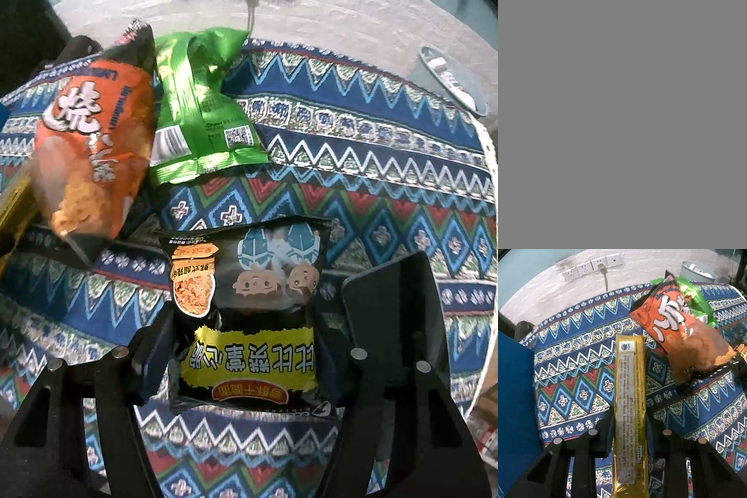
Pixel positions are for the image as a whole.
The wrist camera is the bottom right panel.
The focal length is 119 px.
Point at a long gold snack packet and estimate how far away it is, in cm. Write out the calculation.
Pixel: (629, 384)
Edge pixels: (614, 417), (645, 417)
Size in the image = 645 − 614 = 31 px
Physical size ≈ 2.9 cm
Distance from the camera = focal length × physical size ÷ size in the image = 119 × 2.9 ÷ 31 = 11.1 cm
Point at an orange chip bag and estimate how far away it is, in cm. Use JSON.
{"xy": [677, 330], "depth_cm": 11.3}
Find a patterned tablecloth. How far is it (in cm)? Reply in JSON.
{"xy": [571, 364], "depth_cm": 16.4}
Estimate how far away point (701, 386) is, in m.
0.155
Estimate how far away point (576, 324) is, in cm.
18.0
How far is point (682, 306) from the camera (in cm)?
10.3
